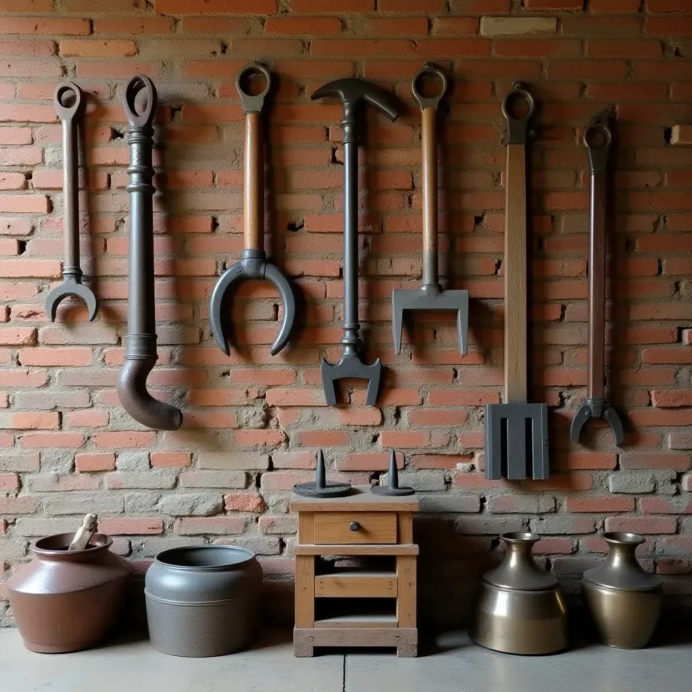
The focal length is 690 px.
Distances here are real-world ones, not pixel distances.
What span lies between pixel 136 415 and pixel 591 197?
160cm

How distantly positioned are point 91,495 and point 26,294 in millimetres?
688

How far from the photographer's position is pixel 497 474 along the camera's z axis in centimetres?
220

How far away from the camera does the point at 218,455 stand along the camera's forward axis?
2.26 m

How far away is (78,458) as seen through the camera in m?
2.25

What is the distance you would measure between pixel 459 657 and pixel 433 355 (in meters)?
0.90

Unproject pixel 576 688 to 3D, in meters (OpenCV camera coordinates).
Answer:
(0.59, 0.88, 1.77)

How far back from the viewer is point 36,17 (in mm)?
2252

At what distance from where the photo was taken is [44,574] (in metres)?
1.99

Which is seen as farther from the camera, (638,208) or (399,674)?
(638,208)

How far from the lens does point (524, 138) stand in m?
2.21

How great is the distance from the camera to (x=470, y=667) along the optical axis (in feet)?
6.26

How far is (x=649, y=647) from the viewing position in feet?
6.70

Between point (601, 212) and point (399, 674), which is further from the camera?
point (601, 212)

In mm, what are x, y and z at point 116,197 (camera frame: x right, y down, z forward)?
(-752, -486, 2268)

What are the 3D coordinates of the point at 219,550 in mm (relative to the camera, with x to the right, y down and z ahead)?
(-398, 646, 2184)

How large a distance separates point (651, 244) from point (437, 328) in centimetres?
75

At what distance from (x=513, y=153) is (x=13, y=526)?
2015mm

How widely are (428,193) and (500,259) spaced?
32cm

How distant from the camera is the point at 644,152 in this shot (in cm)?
227
